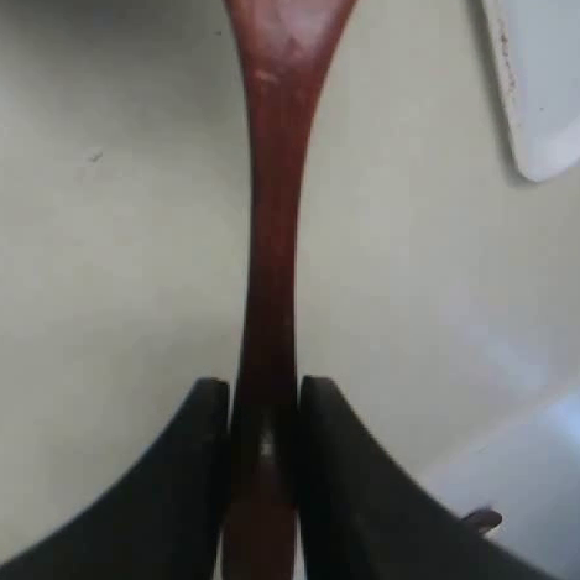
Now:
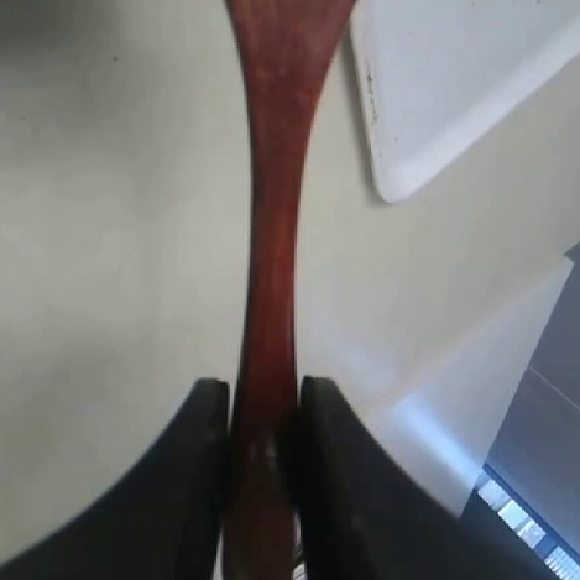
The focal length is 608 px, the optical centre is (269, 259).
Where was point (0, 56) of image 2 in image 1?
[106, 38]
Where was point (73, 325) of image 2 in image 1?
[190, 305]
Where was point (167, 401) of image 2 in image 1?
hidden
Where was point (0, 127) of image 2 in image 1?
[110, 109]
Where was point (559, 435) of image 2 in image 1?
out of view
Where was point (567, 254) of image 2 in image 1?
out of view
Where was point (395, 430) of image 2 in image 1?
[549, 437]
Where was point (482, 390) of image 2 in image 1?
out of view
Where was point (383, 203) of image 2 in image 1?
[528, 181]
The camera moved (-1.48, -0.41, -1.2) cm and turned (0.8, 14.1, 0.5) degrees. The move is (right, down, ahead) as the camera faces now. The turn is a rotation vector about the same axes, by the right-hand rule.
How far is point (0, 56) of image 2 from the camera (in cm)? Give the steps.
Same point in image 1: (106, 38)
Lens distortion: small
Corrected for the turn = (106, 38) rotated by (-0.8, -14.1, -0.5) degrees = (-70, 27)
Disparity in x = -70 - 0 = -70 px
Pixels from centre = -70 - 269 = -339 px
Depth = (focal length * move right - pixels from centre * move ahead) / disparity = (608 * (-1.48) - (-339) * (-1.2)) / (-70) = (-899.84 - 406.8) / (-70) = -1306.64 / (-70) = 18.7 cm
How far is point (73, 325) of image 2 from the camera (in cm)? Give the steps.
Same point in image 1: (190, 305)
Lens distortion: small
Corrected for the turn = (190, 305) rotated by (-0.8, -14.1, -0.5) degrees = (30, 318)
Disparity in x = 30 - 73 = -43 px
Pixels from centre = 30 - 269 = -239 px
Depth = (focal length * move right - pixels from centre * move ahead) / disparity = (608 * (-1.48) - (-239) * (-1.2)) / (-43) = (-899.84 - 286.8) / (-43) = -1186.64 / (-43) = 27.6 cm
